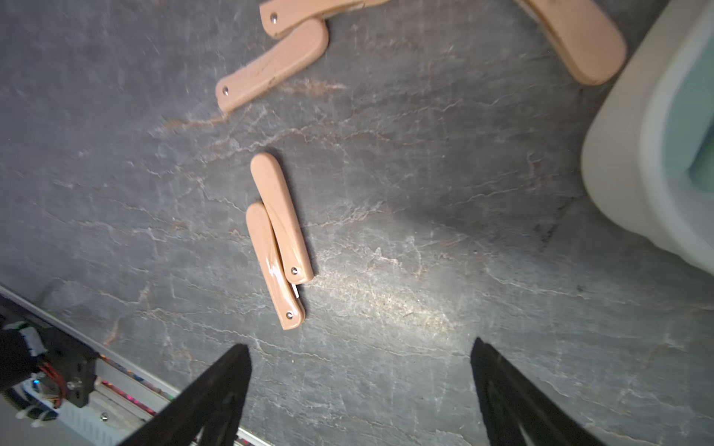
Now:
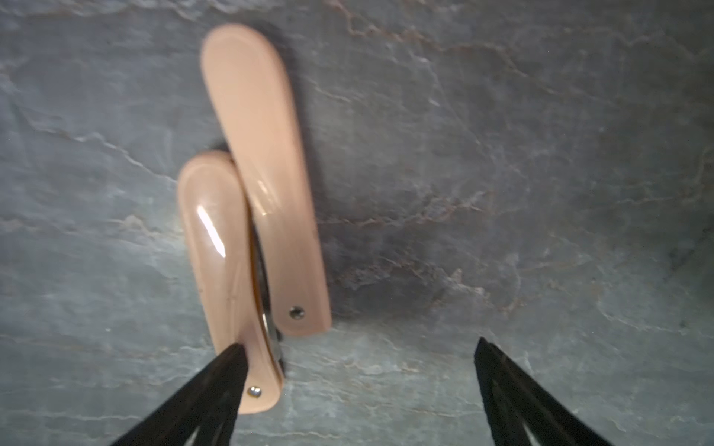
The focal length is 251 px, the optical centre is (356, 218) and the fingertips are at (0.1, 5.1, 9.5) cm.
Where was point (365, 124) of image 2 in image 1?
[317, 177]
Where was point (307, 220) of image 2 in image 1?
[293, 224]
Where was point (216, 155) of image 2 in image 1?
[258, 203]
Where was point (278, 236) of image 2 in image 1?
[283, 236]
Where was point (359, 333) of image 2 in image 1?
[330, 288]
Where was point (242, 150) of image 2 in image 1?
[266, 200]
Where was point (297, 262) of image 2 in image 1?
[291, 245]
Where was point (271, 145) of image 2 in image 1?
[276, 197]
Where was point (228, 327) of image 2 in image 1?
[272, 283]
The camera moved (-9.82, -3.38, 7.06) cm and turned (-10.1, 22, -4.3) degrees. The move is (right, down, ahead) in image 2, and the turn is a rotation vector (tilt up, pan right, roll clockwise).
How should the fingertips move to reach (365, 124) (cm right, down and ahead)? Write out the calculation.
Match in image 1: (317, 177)
Lens distortion: small
With the camera's turn undone = (317, 177) rotated by (10.1, -22, 4.3) degrees = (207, 111)
Parallax in x = 207 - 365 = -158 px
Pixels from centre = 207 - 356 = -149 px
Depth = (focal length * move right - pixels from centre * move ahead) / parallax = (251 * (-9.82) - (-149) * 7.06) / (-158) = (-2464.82 - (-1051.94)) / (-158) = -1412.88 / (-158) = 8.9 cm
Right of the camera ~ 0.3 cm
Down from the camera ~ -3.1 cm
From the fingertips = (right, down, depth) - fingertips = (0.3, -3.1, 8.9) - (0.1, 5.1, 9.5) = (0.2, -8.2, -0.6) cm
Would the fingertips close on that exact spot? no
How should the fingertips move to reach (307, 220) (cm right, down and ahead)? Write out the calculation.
Match in image 1: (293, 224)
Lens distortion: small
With the camera's turn undone = (293, 224) rotated by (10.1, -22, 4.3) degrees = (172, 166)
Parallax in x = 172 - 307 = -135 px
Pixels from centre = 172 - 356 = -184 px
Depth = (focal length * move right - pixels from centre * move ahead) / parallax = (251 * (-9.82) - (-184) * 7.06) / (-135) = (-2464.82 - (-1299.04)) / (-135) = -1165.78 / (-135) = 8.6 cm
Right of the camera = (x - centre x) * depth / focal length = (307 - 356) * 8.6 / 251 = -1.7 cm
Down from the camera = (y - centre y) * depth / focal length = (220 - 218) * 8.6 / 251 = 0.1 cm
From the fingertips = (right, down, depth) - fingertips = (-1.7, 0.1, 8.6) - (0.1, 5.1, 9.5) = (-1.8, -5.0, -0.9) cm
Would the fingertips close on that exact spot? no
